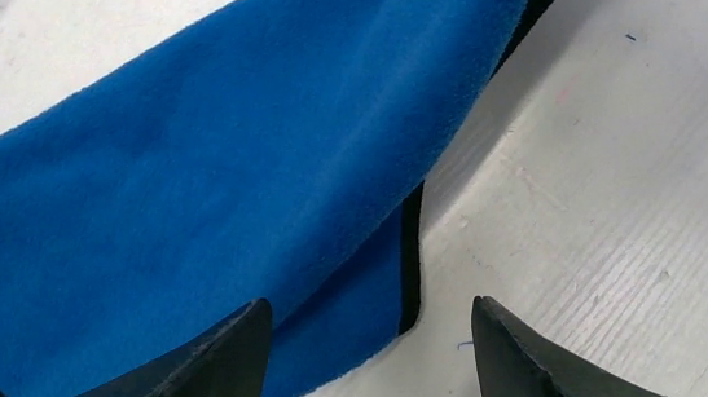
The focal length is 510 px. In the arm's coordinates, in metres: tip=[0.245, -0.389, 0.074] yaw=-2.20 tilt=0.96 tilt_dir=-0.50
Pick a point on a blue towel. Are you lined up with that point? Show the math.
Blue towel: at (246, 163)
Where the gripper would land if lowered vertically: (403, 298)
Offset right in the image: about -0.068 m
Offset up in the image: about 0.057 m
Image right, in the arm's axes = (cos(yaw), sin(yaw)) = (cos(-2.20), sin(-2.20)) = (-0.589, -0.808)
Image up, in the arm's axes = (-sin(yaw), cos(yaw)) = (0.808, -0.589)
Move = offset right * image right + offset up * image up = -0.068 * (-0.589, -0.808) + 0.057 * (0.808, -0.589) = (0.086, 0.021) m
New position = tip + move = (0.245, -0.389) + (0.086, 0.021) = (0.331, -0.368) m
Length of the move = sqrt(0.086^2 + 0.021^2) = 0.089 m
Lined up (within 0.02 m)? 0.089 >= 0.02, so no
